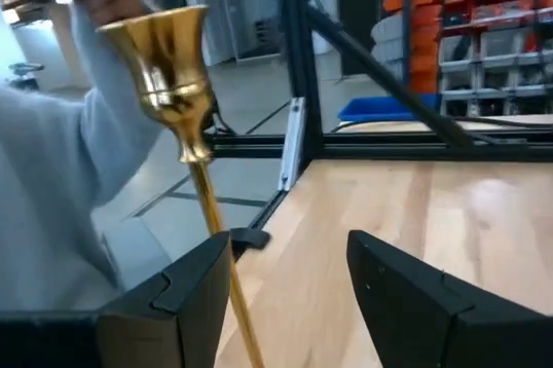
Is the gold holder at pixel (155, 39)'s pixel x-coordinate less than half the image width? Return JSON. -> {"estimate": "yes"}
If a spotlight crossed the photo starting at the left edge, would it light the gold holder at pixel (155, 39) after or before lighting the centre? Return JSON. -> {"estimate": "before"}
